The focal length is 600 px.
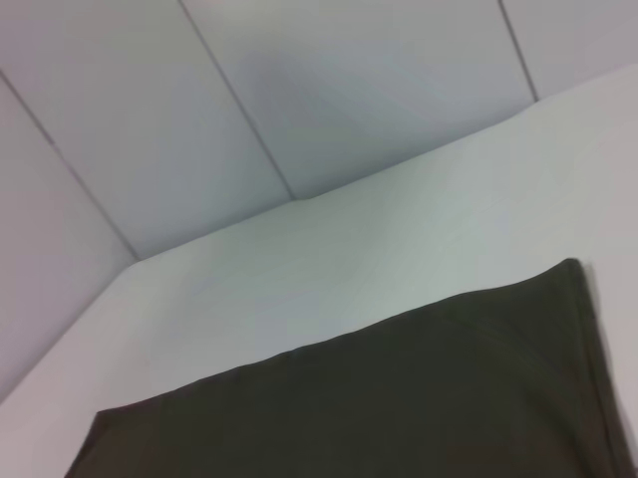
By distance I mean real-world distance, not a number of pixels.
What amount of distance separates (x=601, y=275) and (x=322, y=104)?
1.792 feet

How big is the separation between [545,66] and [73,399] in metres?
0.74

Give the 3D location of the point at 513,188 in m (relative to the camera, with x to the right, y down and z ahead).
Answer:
(0.203, -0.056, 0.652)

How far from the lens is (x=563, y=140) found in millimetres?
694

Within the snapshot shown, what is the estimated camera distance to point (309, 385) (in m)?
0.53

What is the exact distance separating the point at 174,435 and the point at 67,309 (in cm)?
57.1

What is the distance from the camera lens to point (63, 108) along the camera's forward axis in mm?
1041

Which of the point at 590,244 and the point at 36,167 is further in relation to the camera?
the point at 36,167

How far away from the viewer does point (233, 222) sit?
3.526 feet

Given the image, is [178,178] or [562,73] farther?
[178,178]

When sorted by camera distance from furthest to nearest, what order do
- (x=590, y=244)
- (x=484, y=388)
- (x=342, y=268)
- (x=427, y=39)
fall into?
(x=427, y=39)
(x=342, y=268)
(x=590, y=244)
(x=484, y=388)

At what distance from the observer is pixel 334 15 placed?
835 mm

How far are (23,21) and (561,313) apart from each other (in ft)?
3.06

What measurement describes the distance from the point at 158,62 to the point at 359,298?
0.56 m

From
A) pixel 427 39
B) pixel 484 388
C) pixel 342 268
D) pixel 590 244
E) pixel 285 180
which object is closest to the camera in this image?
pixel 484 388

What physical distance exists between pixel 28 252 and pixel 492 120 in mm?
768

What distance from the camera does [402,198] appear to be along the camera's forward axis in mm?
785

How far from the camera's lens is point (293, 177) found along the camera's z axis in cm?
99.0

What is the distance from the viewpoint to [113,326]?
0.94 meters

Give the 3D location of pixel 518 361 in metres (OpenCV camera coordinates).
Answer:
(0.135, 0.085, 0.423)

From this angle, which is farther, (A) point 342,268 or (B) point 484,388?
(A) point 342,268

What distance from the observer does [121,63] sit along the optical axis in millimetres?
964

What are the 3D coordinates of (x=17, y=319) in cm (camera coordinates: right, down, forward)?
(-49.0, 12.5, 97.1)
